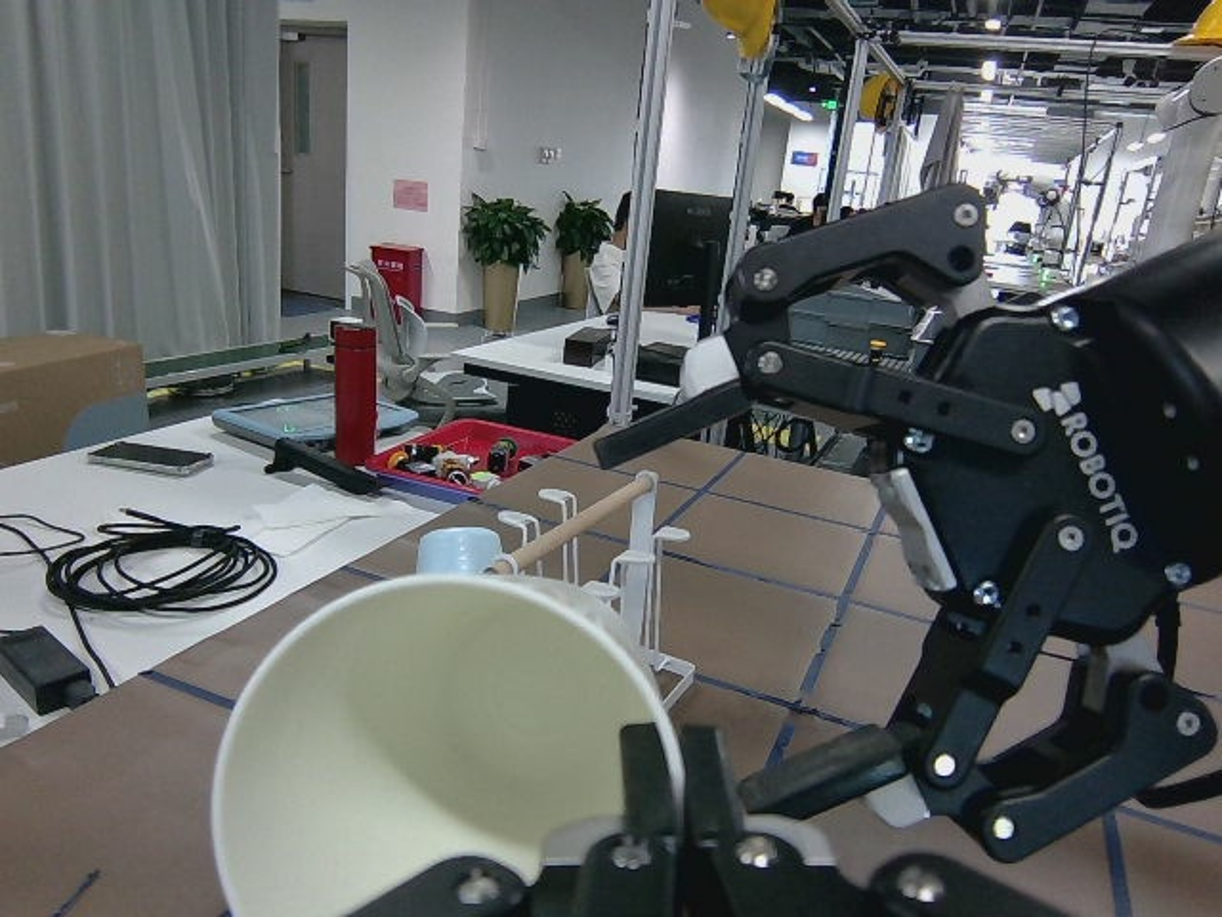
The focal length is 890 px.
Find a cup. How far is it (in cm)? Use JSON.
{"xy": [464, 549], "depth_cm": 61.2}
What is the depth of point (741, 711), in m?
0.740
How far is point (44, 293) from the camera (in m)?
3.498
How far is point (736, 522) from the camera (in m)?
1.151
